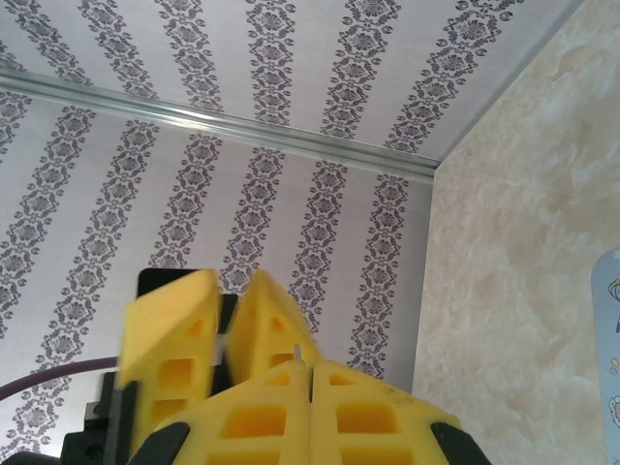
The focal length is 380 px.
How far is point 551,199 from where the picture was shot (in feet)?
1.216

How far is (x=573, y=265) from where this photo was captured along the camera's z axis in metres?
0.321

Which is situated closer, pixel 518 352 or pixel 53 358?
pixel 518 352

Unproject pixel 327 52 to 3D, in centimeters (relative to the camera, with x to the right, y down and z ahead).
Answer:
(2.7, -27.9, 57.5)

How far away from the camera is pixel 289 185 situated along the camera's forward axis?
787 millimetres

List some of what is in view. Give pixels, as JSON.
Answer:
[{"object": "key", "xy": [297, 354]}]

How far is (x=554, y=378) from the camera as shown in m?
0.318

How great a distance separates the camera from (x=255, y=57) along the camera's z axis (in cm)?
61.6

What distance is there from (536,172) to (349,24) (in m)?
0.314

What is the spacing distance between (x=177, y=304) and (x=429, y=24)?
1.703 ft

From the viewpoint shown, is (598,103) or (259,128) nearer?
(598,103)

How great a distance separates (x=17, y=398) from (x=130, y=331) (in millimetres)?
719

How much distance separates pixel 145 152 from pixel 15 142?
0.260m

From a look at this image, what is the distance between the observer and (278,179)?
788 mm

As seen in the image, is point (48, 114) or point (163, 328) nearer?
point (163, 328)

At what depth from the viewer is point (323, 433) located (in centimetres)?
6.1

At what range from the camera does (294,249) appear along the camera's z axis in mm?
752

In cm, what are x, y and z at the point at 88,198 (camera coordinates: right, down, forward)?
(-43.5, -7.6, 74.2)
